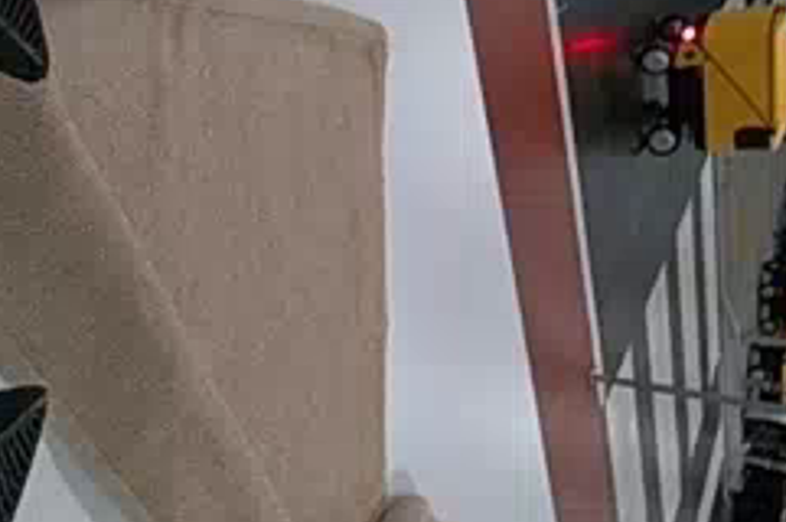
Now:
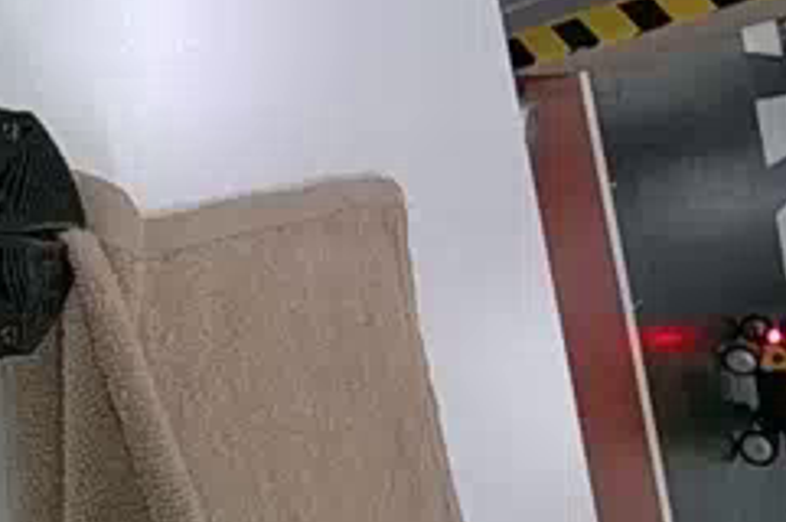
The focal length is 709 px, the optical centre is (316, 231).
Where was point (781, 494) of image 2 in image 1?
[679, 181]
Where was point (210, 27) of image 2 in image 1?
out of view
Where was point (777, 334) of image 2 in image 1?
[692, 32]
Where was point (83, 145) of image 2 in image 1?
out of view
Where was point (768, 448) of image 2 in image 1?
[671, 139]
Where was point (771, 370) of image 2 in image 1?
[682, 67]
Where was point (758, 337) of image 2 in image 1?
[674, 37]
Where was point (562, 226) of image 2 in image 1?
out of view
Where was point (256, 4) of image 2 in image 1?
out of view
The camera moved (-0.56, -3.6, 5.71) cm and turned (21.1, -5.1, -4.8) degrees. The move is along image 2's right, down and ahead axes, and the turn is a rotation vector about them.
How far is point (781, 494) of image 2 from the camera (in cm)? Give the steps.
Same point in image 1: (679, 181)
Lens distortion: small
Without the rotation = (679, 181) rotated by (-21.1, 5.1, 4.8) degrees = (777, 491)
Disparity in x = 777 - 781 = -4 px, too small to triangulate
Estimated depth ≈ 456.6 cm
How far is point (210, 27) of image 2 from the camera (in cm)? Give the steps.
Same point in image 1: out of view, so can't triangulate
Estimated depth ≈ 29.7 cm
